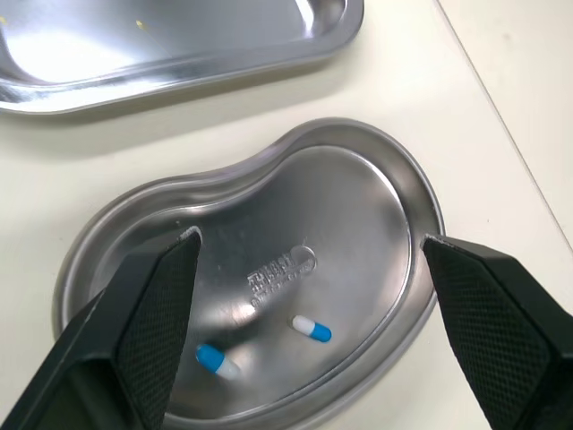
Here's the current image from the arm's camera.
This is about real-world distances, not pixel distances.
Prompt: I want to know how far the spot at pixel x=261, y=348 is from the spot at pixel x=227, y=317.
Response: 2.0 centimetres.

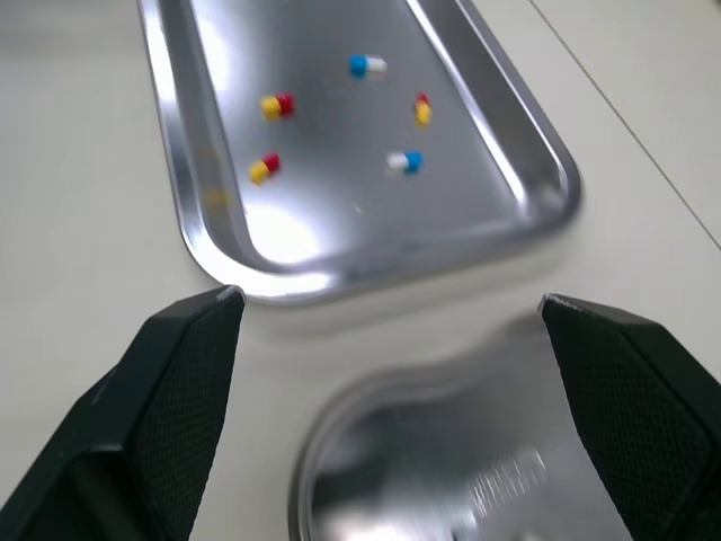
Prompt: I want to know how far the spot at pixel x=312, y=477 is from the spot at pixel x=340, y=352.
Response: 5.0 centimetres.

